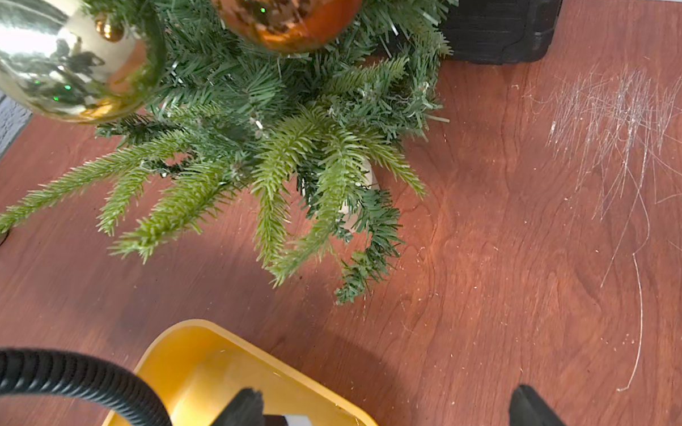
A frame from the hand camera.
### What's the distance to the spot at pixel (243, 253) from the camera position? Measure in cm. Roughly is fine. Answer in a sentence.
It's about 45 cm away.

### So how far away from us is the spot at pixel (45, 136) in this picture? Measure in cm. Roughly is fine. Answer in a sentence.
I'd estimate 62 cm.

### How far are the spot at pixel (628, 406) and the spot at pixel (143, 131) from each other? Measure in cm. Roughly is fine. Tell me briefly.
Best guess: 42 cm.

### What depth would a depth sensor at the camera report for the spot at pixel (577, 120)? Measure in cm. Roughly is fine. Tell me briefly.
Roughly 39 cm.

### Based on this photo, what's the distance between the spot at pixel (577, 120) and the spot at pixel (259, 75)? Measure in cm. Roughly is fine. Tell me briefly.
approx 36 cm

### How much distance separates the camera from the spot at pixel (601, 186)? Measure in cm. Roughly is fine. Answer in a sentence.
The camera is 36 cm from the spot at pixel (601, 186).

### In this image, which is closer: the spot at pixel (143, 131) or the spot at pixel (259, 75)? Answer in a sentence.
The spot at pixel (259, 75) is in front.

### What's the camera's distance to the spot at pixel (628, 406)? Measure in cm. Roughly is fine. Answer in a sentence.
The depth is 29 cm.

